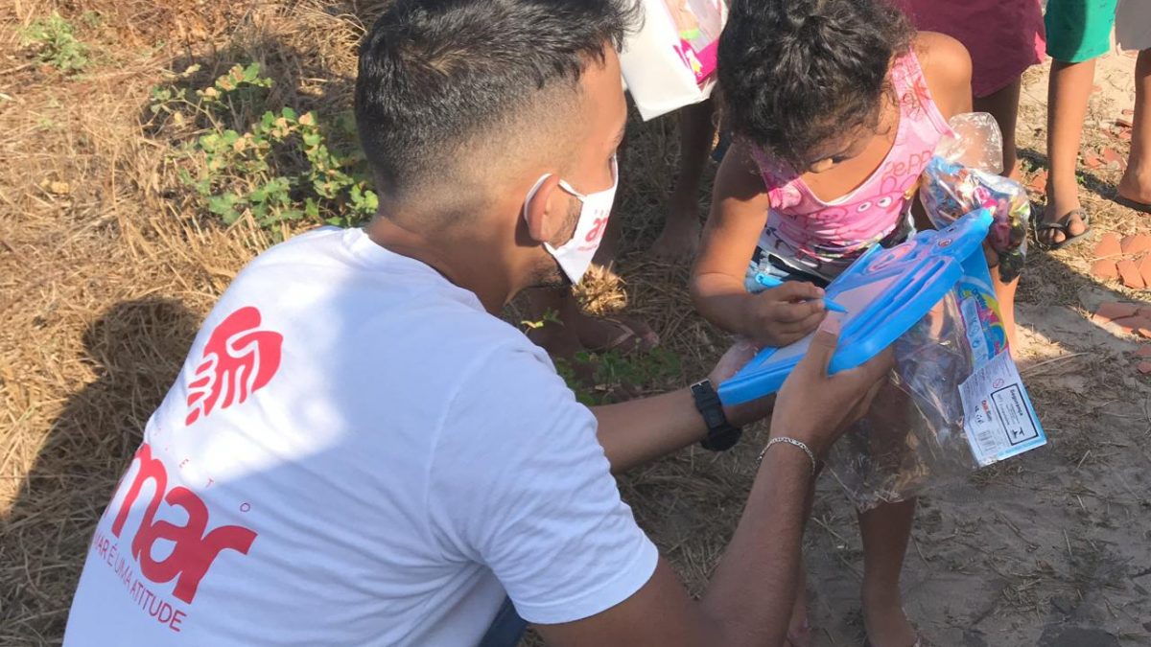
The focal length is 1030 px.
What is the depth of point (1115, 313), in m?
3.457
